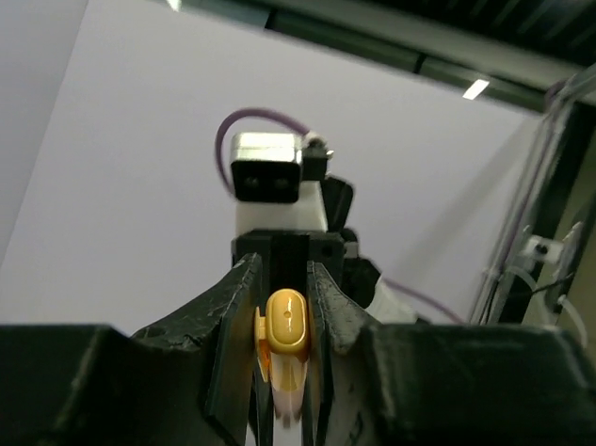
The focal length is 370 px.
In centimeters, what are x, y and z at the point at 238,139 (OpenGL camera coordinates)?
(-3.3, 4.6, -20.4)

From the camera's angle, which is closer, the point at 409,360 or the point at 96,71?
the point at 409,360

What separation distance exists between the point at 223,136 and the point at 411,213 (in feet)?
1.35

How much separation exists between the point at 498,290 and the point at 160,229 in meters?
0.69

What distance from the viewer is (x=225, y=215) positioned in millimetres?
780

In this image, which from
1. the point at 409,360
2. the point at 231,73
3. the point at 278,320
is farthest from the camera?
the point at 231,73

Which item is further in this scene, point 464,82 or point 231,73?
point 464,82

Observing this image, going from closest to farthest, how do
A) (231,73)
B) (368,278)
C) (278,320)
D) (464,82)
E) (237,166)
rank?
(278,320) < (237,166) < (368,278) < (231,73) < (464,82)

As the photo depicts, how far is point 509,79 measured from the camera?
250.8 centimetres

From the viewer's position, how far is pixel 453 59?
2.50 metres

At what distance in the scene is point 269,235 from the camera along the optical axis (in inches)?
7.74

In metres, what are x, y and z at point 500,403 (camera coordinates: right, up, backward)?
(0.017, -0.015, -0.030)

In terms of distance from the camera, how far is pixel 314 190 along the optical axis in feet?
0.75

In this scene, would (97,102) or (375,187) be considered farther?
(97,102)

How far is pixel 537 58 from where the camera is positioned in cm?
246.2

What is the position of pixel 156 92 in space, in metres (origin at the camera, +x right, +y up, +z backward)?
(-0.300, 0.277, -0.785)

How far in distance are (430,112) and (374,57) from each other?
2048 millimetres

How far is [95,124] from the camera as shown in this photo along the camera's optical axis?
31.59 inches

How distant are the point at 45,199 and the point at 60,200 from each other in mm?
37

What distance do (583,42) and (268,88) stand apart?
270.3 centimetres

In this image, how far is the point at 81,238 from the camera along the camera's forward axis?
31.97 inches

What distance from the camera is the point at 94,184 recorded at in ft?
2.65

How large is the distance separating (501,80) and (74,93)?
104.22 inches
